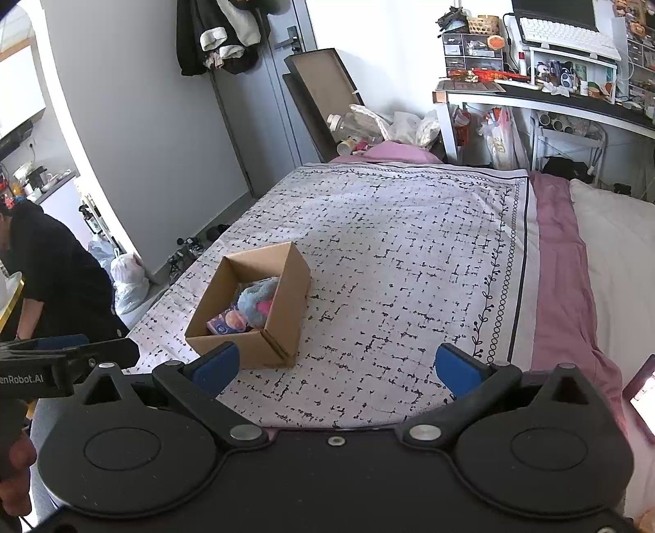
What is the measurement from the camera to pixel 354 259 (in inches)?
23.50

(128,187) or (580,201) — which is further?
(128,187)

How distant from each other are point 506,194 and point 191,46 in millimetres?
1627

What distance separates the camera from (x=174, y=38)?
3.801ft

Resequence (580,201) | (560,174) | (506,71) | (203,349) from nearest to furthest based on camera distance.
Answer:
(203,349) → (580,201) → (506,71) → (560,174)

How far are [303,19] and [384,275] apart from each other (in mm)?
1339

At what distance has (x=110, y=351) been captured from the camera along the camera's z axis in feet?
0.469

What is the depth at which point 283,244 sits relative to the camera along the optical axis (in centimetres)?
53.0

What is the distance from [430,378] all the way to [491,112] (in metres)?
1.036

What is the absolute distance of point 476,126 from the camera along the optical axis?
104.8 cm

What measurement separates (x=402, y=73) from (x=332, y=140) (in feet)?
1.502

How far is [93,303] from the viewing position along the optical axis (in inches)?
36.98

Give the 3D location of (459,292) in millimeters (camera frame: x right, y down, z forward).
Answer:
(205, 38, 480)

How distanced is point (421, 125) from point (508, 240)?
2.083 feet

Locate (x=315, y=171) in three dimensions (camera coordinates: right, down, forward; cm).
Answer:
(-7.1, -32.6, 97.5)

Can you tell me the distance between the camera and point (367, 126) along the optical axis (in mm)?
1072

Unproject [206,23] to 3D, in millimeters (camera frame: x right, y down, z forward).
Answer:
(-634, -1194, 1012)

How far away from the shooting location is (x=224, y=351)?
117 millimetres

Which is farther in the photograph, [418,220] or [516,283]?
[418,220]

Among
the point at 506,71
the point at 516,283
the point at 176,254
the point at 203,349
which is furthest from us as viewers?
the point at 176,254

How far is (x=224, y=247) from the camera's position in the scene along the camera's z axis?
2.482 feet

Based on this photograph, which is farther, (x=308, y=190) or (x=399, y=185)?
(x=308, y=190)

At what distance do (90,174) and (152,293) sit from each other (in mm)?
748
